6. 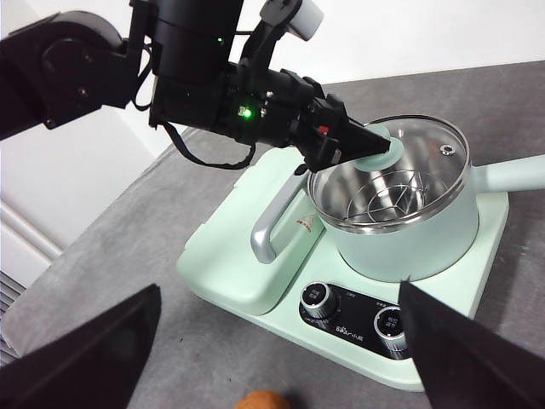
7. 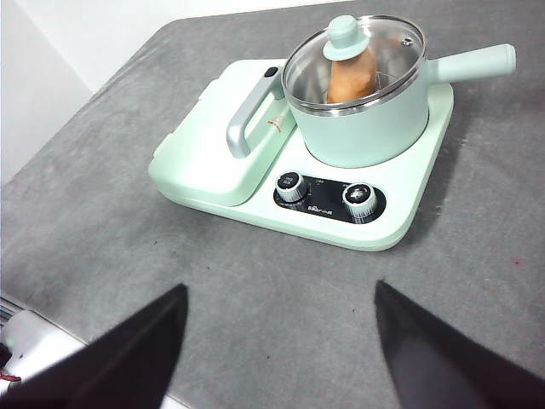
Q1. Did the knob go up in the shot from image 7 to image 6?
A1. no

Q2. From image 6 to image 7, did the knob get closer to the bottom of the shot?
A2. no

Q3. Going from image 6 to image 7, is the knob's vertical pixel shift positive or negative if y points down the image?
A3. negative

